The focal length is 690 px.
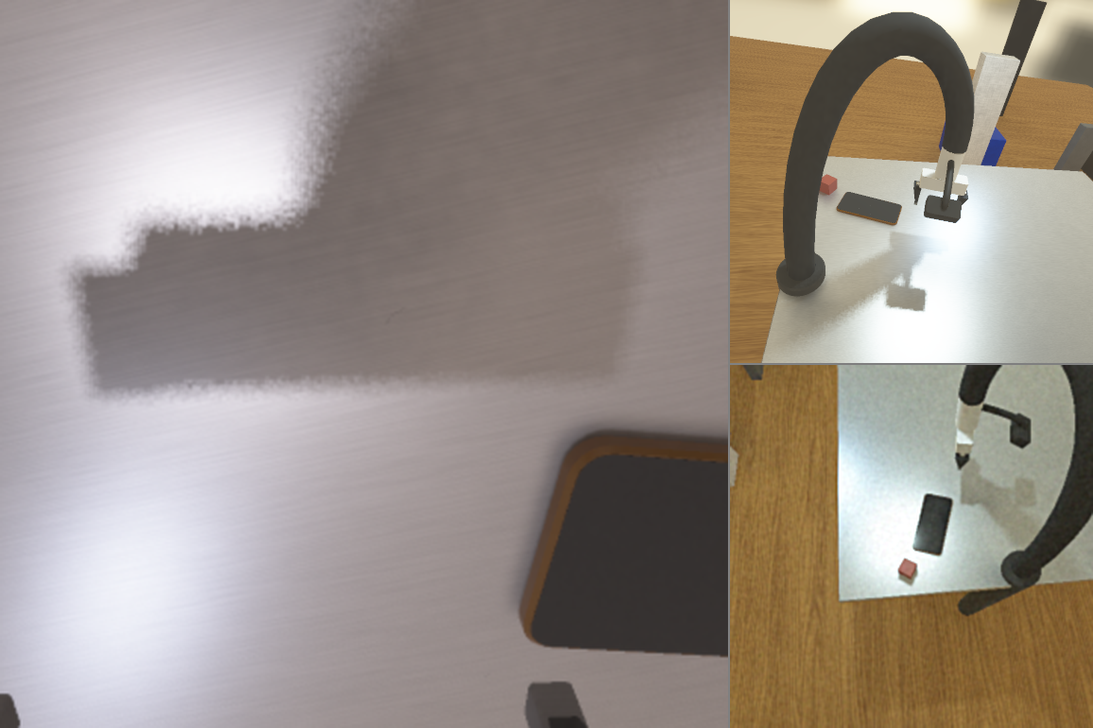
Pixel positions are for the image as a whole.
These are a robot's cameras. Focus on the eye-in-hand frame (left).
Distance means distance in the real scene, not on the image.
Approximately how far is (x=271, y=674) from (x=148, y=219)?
159 millimetres

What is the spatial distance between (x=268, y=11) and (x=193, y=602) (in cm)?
17.1

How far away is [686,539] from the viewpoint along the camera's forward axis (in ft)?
0.70

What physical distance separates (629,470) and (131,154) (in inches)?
6.16

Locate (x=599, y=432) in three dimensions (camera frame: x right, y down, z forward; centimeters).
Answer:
(6.7, 1.9, 20.3)

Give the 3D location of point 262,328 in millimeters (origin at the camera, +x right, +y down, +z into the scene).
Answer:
(-27, -9, 181)

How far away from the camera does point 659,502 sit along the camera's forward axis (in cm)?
20.6

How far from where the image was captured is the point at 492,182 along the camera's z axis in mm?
170

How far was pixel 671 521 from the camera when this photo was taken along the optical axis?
0.685 feet

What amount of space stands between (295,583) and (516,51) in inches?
6.39

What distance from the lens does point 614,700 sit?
0.25 m

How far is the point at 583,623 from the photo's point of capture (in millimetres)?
224

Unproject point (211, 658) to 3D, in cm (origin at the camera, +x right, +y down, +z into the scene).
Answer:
(-5.2, 9.9, 23.0)

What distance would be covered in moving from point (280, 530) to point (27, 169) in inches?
4.80

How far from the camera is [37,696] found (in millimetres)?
232

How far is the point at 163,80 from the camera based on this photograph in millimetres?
153

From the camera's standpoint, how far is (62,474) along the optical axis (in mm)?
195
